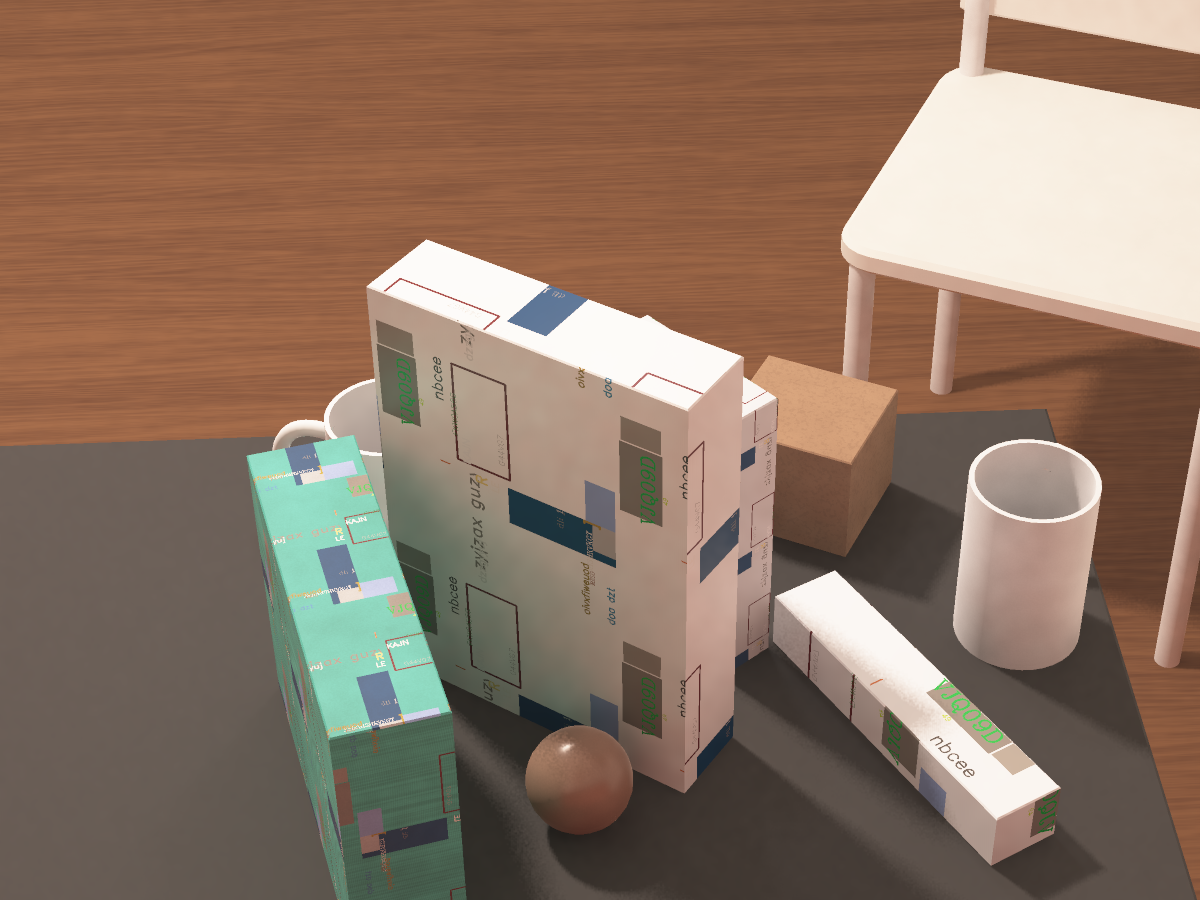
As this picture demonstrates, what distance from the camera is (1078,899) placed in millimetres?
1197

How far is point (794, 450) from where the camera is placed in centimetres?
137.4

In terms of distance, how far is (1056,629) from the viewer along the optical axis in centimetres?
131.3

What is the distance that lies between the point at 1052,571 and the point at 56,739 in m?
0.558

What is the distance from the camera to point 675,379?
3.652 feet

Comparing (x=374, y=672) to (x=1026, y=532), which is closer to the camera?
(x=374, y=672)

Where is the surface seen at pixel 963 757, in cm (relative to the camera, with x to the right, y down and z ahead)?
(19.1, 16.1, 122.7)

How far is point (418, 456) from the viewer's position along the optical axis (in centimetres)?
123.0

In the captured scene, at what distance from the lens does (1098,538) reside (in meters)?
2.755

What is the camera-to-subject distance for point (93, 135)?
350.7 centimetres

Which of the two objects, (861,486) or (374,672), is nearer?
(374,672)

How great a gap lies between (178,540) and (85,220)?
1992 mm

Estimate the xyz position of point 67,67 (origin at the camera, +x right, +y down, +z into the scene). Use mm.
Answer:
(-836, -600, 3669)

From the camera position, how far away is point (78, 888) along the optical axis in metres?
1.213

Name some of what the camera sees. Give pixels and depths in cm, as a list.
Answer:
- box (357,678): 108.9 cm

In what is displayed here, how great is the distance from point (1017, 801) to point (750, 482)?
0.217 meters

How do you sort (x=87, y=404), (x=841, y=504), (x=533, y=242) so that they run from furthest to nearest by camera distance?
1. (x=533, y=242)
2. (x=87, y=404)
3. (x=841, y=504)

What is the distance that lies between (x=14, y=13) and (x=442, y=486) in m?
2.818
